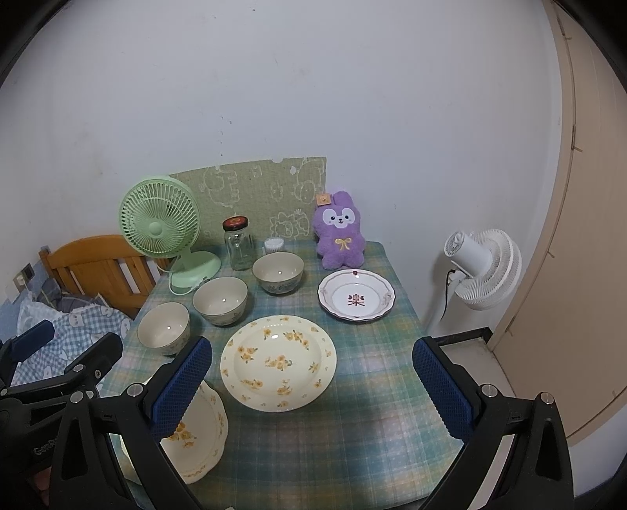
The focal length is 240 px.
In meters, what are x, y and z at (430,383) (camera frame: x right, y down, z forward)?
(0.051, 0.049, 0.086)

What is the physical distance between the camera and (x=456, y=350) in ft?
3.886

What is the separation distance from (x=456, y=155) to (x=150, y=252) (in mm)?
944

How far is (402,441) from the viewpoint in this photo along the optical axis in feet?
0.933

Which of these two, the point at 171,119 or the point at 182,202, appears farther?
the point at 171,119

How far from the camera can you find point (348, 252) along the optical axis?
0.643 meters

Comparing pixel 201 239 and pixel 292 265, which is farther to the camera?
pixel 201 239

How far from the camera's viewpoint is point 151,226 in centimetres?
45.5

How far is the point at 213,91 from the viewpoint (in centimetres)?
49.6

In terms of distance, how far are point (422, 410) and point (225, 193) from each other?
2.423ft

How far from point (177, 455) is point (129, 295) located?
0.867 m

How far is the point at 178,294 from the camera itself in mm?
588

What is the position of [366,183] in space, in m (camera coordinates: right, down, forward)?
(0.164, -0.257, 0.687)

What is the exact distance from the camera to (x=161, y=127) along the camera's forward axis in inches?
20.86

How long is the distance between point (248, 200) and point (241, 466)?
26.58 inches

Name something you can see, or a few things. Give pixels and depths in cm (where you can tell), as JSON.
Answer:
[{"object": "white floor fan", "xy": [484, 267], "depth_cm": 62.9}, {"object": "glass jar", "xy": [238, 243]}, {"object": "purple plush rabbit", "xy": [339, 232], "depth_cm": 64.0}, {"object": "green desk fan", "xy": [160, 223], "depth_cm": 46.2}, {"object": "scalloped yellow-flower plate", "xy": [195, 436], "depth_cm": 29.1}, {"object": "round yellow-flower plate", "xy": [278, 362], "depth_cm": 42.0}]

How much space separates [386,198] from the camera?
71.6 cm

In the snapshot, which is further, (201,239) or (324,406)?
(201,239)
